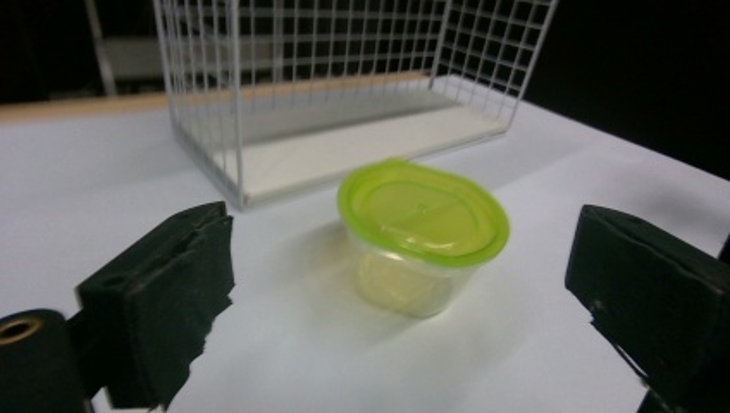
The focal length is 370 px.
<question>Give the pixel coordinates of the lime green lid.</question>
<answer>(422, 234)</answer>
<question>How far away from the viewer does the spot at pixel (584, 289) sit? Roughly is fine.</question>
<answer>About 9 centimetres.</answer>
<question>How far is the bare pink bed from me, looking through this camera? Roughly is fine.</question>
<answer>Not in view.</answer>
<question>So how far away from us is the spot at pixel (577, 353) in this picture? Roughly is fine.</question>
<answer>About 23 centimetres.</answer>
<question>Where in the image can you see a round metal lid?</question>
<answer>Not in frame.</answer>
